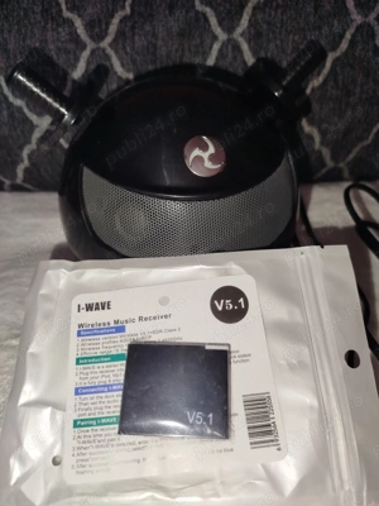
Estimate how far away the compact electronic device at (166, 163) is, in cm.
23.2
